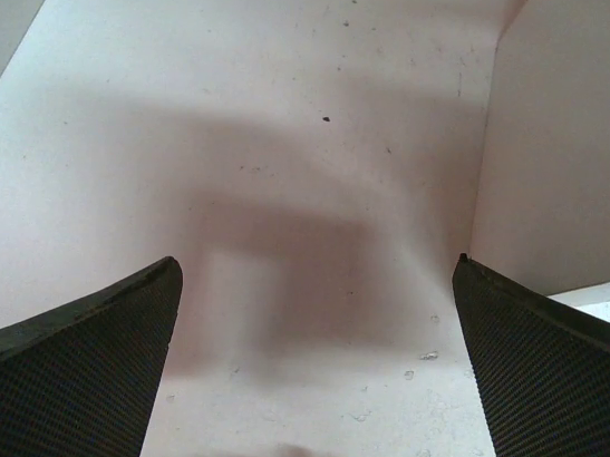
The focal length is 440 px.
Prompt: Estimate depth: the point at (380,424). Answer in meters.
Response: Around 0.175 m.

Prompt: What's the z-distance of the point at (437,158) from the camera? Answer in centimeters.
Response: Around 21.0 cm.

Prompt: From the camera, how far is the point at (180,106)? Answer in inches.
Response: Around 8.3 in.

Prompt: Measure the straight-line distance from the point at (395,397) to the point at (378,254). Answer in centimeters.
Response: Around 5.9 cm.

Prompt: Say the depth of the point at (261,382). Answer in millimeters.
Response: Around 177 mm.

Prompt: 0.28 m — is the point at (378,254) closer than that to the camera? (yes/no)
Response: Yes.

